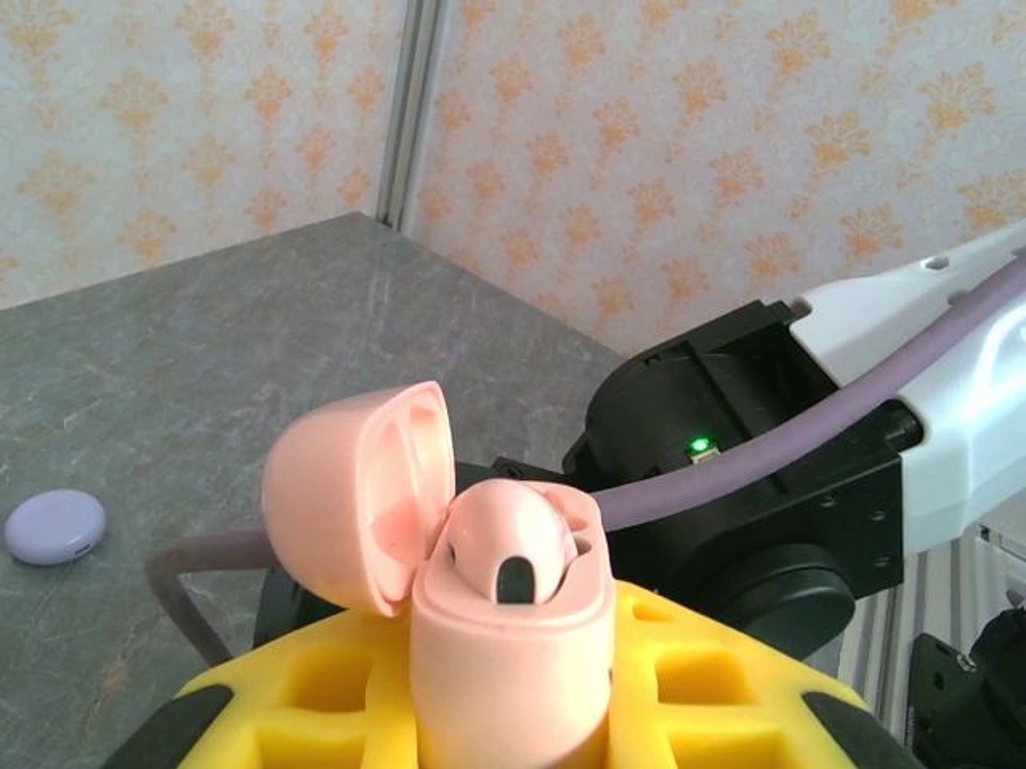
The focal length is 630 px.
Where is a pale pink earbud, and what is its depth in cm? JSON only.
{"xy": [510, 540], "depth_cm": 5.8}
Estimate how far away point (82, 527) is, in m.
0.373
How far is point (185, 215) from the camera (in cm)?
63.8
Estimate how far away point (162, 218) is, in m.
0.617
